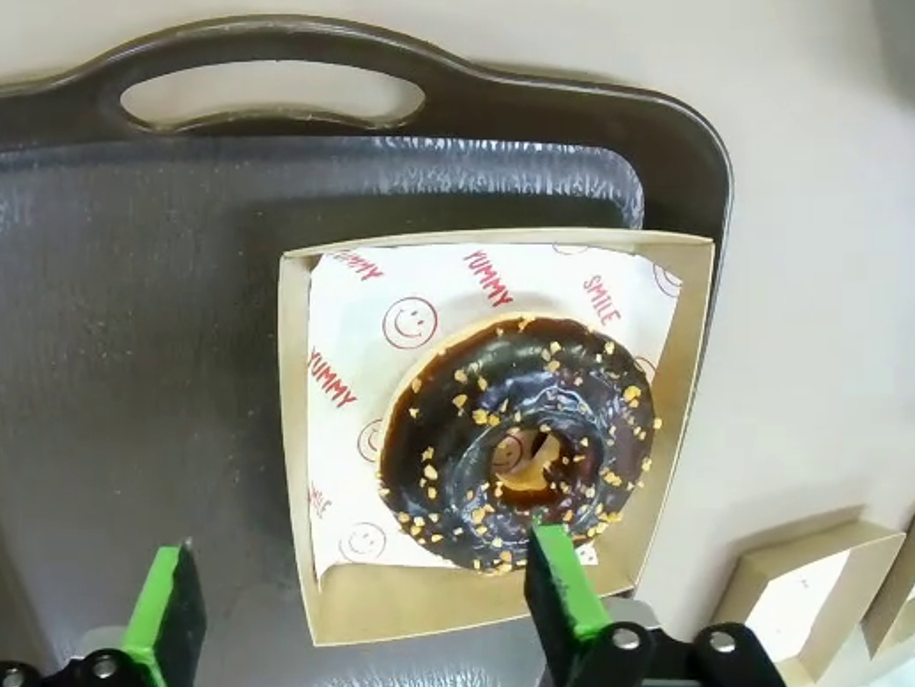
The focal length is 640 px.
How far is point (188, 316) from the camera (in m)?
0.198
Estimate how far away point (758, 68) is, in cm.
19.3
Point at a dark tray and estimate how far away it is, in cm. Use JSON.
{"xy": [57, 262], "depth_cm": 18.4}
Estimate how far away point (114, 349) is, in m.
0.198
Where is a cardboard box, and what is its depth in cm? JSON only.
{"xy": [360, 602], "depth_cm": 22.4}
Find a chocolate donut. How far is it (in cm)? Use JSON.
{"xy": [549, 381], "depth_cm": 18.5}
